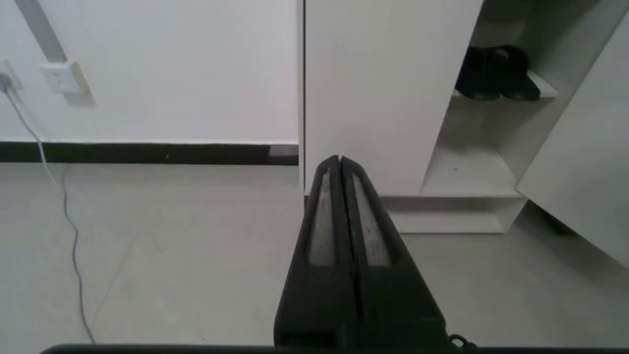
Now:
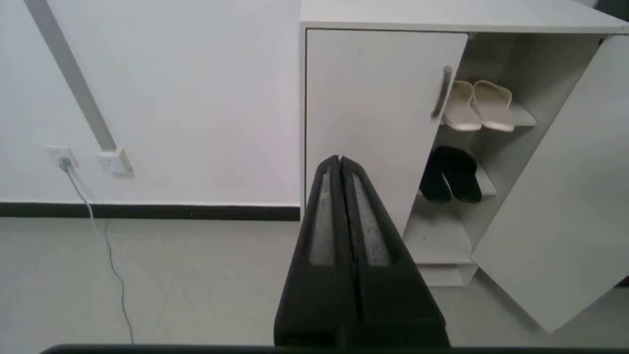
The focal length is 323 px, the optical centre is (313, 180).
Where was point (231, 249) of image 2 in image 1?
[214, 194]
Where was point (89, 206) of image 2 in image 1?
[41, 145]
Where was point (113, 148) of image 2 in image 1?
[62, 59]
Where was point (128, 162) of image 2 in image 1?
[84, 83]
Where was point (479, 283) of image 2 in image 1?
[520, 231]
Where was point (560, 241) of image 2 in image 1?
out of view
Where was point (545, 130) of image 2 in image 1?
out of view
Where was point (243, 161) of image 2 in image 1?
[227, 79]
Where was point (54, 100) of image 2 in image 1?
out of view
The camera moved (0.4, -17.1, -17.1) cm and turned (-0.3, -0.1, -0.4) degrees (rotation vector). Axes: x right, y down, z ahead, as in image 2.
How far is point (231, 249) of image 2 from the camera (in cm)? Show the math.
Same point in image 1: (214, 194)
Lens distortion: small
Corrected for the turn = (214, 194) rotated by (0.3, 0.1, 0.4) degrees = (215, 192)
Parallax in y = 192 − 249 = -57 px
Pixels from centre = 192 − 180 = 12 px
Depth = (focal length × move down − pixels from centre × move ahead) / parallax = (323 × (-17.1) − 12 × (-17.1)) / (-57) = (-5523.3 − (-205.2)) / (-57) = -5318.1 / (-57) = 93.3 cm
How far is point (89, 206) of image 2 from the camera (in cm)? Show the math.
Same point in image 1: (41, 145)
Lens distortion: small
Corrected for the turn = (41, 145) rotated by (0.3, 0.1, 0.4) degrees = (42, 141)
Parallax in y = 141 − 206 = -65 px
Pixels from centre = 141 − 180 = -39 px
Depth = (focal length × move down − pixels from centre × move ahead) / parallax = (323 × (-17.1) − (-39) × (-17.1)) / (-65) = (-5523.3 − 666.9) / (-65) = -6190.2 / (-65) = 95.2 cm
